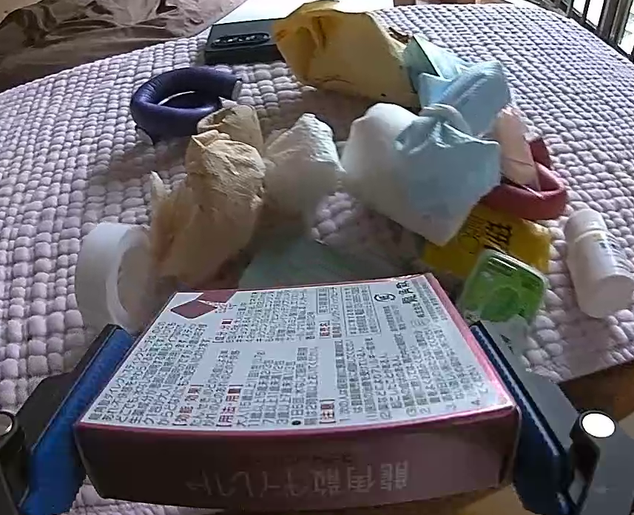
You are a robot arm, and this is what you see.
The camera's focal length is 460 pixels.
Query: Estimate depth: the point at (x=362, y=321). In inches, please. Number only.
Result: 4.4
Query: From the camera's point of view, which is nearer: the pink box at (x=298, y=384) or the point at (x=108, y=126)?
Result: pink box at (x=298, y=384)
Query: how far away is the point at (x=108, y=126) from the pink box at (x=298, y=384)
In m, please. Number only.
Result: 0.320
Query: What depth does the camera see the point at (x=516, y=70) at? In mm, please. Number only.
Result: 376
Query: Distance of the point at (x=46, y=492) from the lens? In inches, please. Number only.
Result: 2.5
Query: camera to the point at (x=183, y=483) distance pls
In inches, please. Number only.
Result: 3.0
